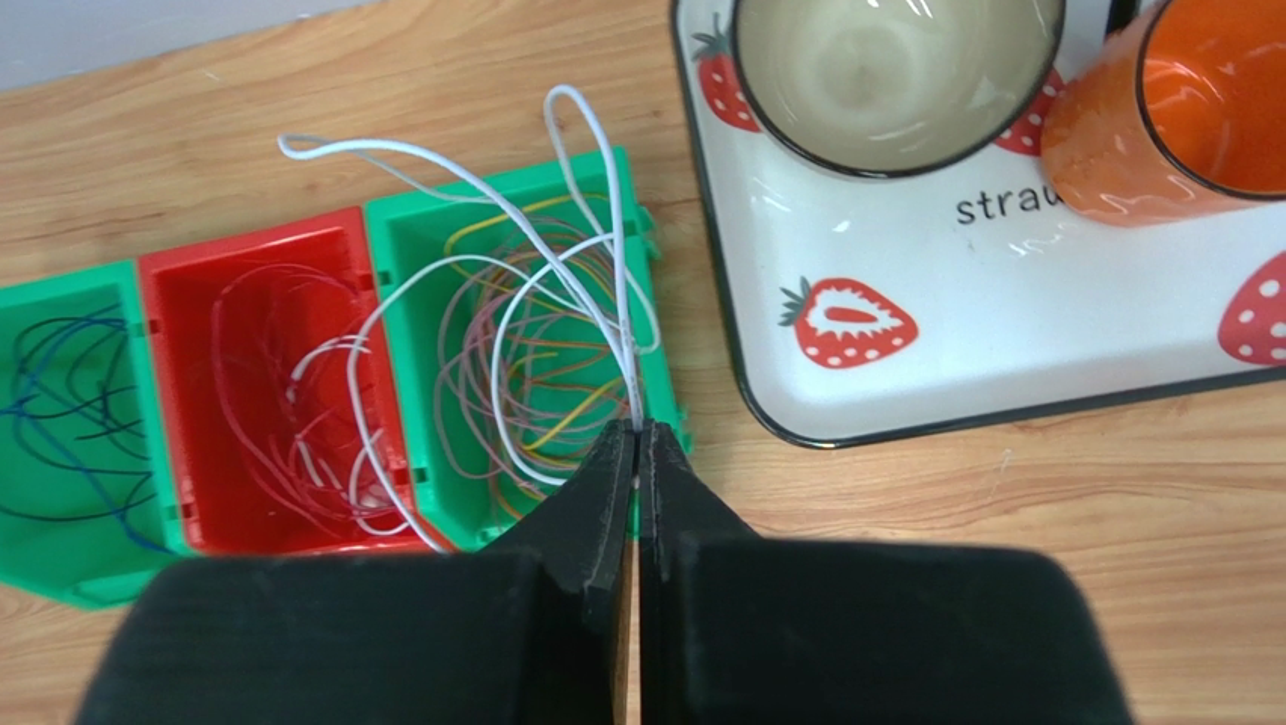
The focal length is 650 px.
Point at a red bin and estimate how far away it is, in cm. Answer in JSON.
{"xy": [169, 378], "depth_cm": 30.5}
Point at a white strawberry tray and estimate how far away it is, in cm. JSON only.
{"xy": [966, 302], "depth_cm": 32.3}
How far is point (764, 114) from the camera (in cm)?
27.2
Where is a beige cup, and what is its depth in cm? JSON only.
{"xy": [891, 76], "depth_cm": 31.5}
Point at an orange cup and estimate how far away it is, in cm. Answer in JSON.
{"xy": [1193, 106], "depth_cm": 29.5}
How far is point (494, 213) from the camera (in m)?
0.296
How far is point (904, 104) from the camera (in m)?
0.313
